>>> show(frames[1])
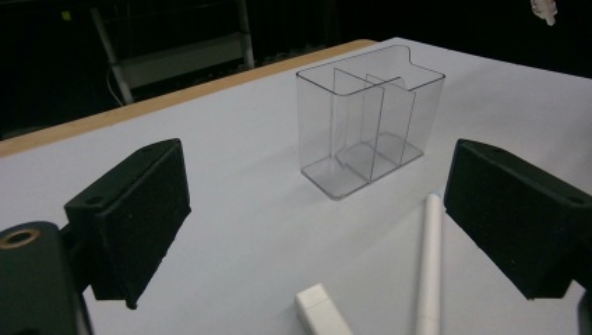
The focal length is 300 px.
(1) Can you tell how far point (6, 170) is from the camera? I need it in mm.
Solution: 333 millimeters
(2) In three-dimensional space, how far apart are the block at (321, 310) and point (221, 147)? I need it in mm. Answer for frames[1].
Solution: 232 millimeters
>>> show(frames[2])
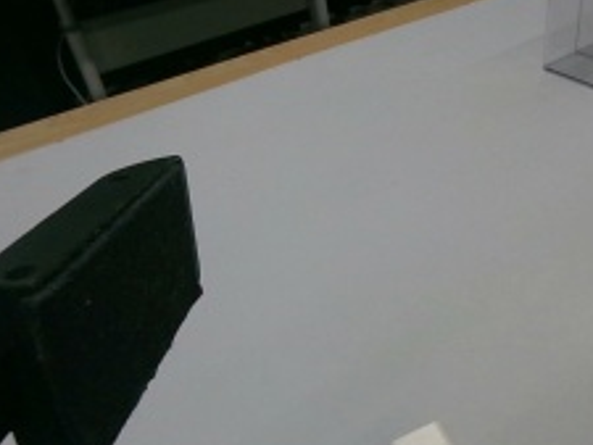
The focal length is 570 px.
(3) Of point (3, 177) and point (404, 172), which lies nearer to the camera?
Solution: Point (404, 172)
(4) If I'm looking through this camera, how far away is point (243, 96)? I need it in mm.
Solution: 473 millimeters
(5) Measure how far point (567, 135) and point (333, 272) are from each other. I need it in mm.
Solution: 186 millimeters
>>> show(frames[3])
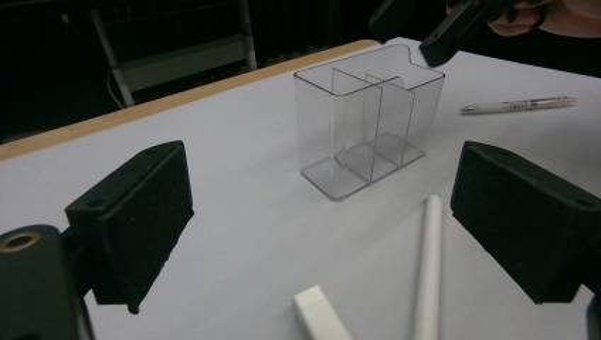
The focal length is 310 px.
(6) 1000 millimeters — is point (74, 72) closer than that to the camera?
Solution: No
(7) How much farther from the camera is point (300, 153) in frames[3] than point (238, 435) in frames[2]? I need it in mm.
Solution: 68 millimeters
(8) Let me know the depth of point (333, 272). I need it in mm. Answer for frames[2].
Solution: 288 millimeters
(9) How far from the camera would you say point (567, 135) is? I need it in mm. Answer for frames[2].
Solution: 347 millimeters
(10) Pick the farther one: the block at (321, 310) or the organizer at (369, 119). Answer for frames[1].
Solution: The organizer
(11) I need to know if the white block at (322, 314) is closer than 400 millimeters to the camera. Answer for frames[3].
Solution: Yes
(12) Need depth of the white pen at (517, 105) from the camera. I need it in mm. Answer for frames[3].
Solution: 391 millimeters
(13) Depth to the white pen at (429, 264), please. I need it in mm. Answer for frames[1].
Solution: 207 millimeters
